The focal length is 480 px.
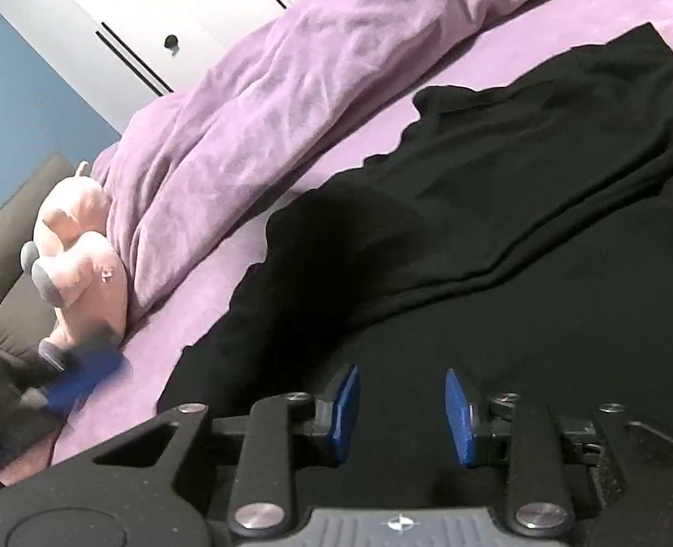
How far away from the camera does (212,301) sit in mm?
598

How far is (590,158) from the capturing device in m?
0.226

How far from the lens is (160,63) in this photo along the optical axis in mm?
2155

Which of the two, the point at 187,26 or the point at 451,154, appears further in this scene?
the point at 187,26

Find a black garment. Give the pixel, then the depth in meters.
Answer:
(555, 216), 0.224 meters

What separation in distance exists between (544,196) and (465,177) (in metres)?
0.083

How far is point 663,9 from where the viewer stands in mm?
259

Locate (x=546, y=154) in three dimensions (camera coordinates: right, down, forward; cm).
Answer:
(12.5, -7.2, 25.9)

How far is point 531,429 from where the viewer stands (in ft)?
0.256

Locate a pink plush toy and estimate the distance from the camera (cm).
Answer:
(82, 254), 79.6 cm

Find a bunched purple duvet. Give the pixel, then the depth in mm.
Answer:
(331,24), 574 mm

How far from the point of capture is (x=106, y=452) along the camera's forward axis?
7.6 centimetres

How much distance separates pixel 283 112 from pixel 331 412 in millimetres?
596

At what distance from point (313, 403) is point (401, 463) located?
0.393 ft

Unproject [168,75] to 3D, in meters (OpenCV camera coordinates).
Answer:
(-0.891, -1.001, 2.200)

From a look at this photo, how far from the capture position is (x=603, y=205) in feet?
0.649

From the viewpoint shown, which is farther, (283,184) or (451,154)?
(283,184)

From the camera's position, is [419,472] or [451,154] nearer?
[419,472]

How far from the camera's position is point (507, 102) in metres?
0.323

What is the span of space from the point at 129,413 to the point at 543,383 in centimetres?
57.3
